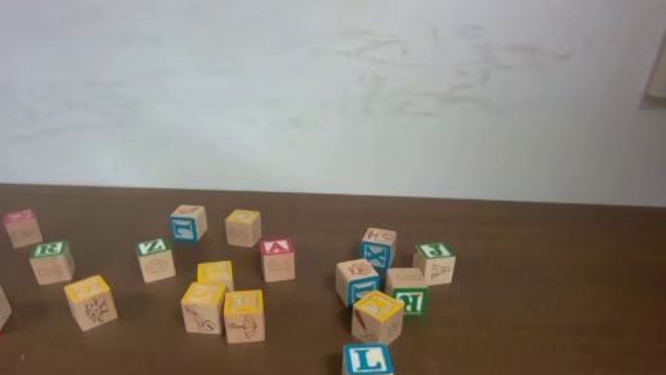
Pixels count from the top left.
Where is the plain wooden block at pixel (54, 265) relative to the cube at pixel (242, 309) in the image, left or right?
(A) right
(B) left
B
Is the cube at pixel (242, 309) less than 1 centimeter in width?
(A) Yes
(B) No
B
